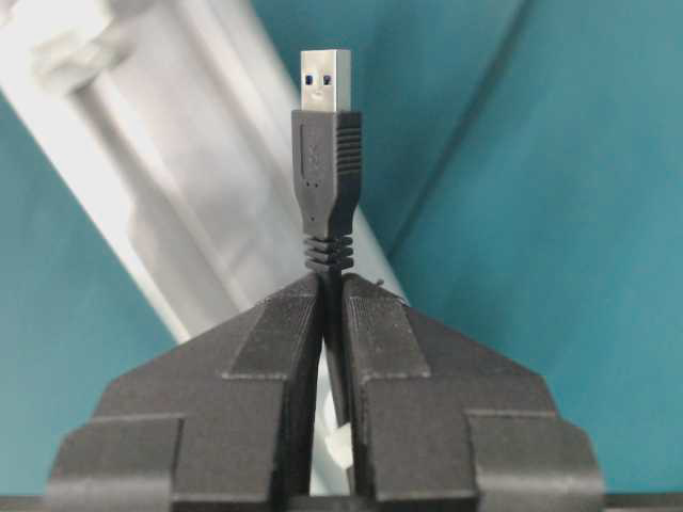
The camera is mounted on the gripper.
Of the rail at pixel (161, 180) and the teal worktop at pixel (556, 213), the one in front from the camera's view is the rail.
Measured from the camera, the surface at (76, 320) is 20.2 centimetres away.
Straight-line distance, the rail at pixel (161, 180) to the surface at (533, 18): 13.3 centimetres.
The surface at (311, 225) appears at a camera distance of 15.5 centimetres.
